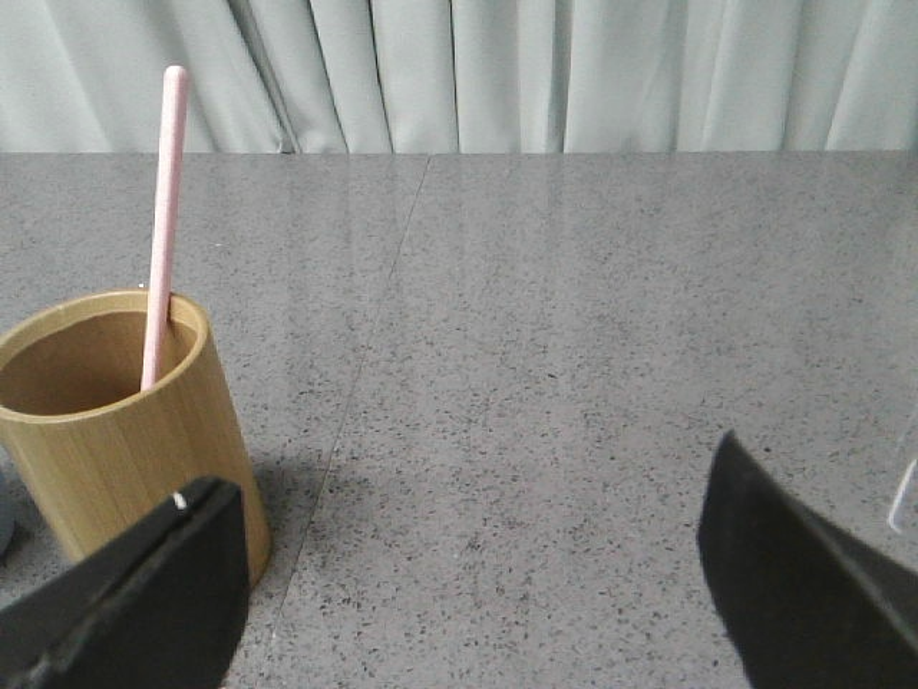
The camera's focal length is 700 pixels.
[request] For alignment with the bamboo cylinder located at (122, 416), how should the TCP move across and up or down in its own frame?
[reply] 11.6 cm to the left; 4.2 cm down
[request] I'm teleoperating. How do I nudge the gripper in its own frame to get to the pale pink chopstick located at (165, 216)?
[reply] 11.6 cm to the left; 1.5 cm up; 17.5 cm forward
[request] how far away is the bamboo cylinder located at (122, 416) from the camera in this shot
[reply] 24.1 cm
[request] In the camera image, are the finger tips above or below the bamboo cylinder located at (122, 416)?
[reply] below
